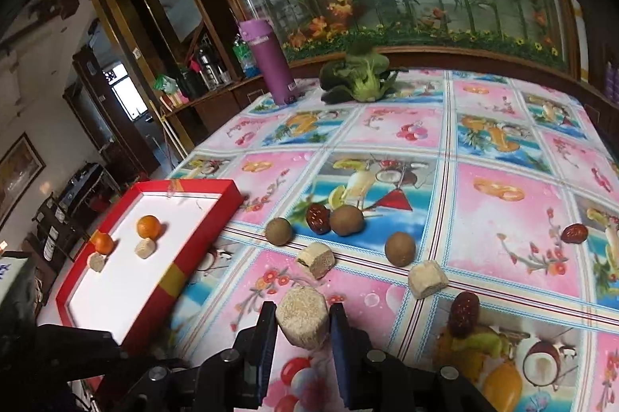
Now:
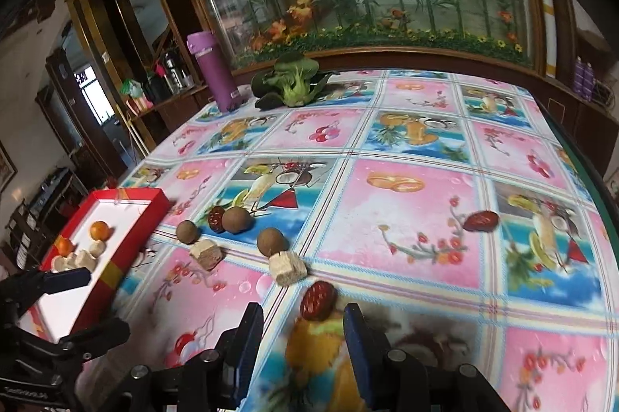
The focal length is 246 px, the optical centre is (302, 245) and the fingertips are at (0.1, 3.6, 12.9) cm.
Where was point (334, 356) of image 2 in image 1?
[479, 371]
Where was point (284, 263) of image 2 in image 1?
[432, 274]
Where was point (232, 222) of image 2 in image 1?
[344, 222]
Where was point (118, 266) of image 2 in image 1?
[181, 269]
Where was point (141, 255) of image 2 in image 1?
[211, 257]
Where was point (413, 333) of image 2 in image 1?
[539, 342]
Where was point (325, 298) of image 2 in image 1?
[473, 311]
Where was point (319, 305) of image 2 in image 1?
[467, 319]
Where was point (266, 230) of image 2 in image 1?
[397, 234]
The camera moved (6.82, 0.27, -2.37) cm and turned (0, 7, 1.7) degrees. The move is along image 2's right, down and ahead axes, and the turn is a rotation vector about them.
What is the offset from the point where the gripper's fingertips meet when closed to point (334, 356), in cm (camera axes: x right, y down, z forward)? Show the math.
Same point in image 1: (479, 371)
Lens distortion: too large to triangulate
Depth by eye ~ 13.0 cm
Right of the camera ~ 1.8 cm
Down from the camera ~ 6.4 cm
From the fingertips = (right, down, depth) - fingertips = (1.8, 6.4, 13.0) - (0.1, 3.6, 12.9) = (1.7, 2.8, 0.1) cm
Is that point where the fingertips would close? no
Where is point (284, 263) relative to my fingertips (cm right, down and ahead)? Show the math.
Same point in image 1: (432, 274)
Lens distortion: too large to triangulate
Depth by eye ~ 15.4 cm
Right of the camera = (x - centre x) * depth / focal length = (284 - 302) * 15.4 / 246 = -1.1 cm
Down from the camera = (y - centre y) * depth / focal length = (263 - 245) * 15.4 / 246 = 1.1 cm
From the fingertips = (right, down, depth) - fingertips = (-1.1, 1.1, 15.4) - (0.1, 3.6, 12.9) = (-1.2, -2.5, 2.5) cm
Is that point where the fingertips would close? no
